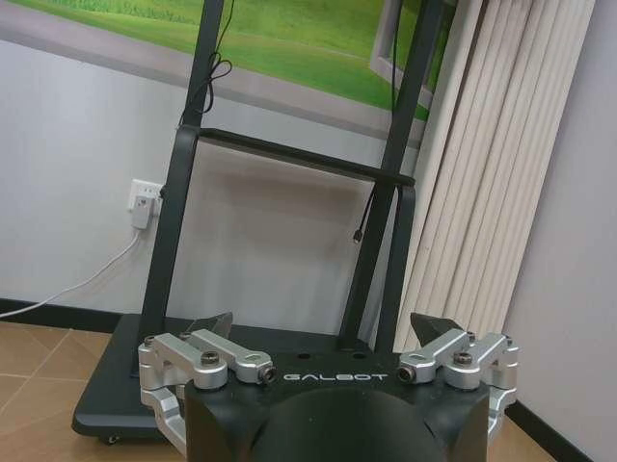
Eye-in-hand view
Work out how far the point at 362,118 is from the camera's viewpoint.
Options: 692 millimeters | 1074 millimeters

1074 millimeters

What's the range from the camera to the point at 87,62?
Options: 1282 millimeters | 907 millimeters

907 millimeters

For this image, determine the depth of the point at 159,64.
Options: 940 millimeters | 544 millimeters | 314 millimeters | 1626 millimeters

940 millimeters

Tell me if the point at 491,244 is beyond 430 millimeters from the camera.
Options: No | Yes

Yes

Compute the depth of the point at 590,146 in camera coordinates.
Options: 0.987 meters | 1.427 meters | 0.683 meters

0.987 meters

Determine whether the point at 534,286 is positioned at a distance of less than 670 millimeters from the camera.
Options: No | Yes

No

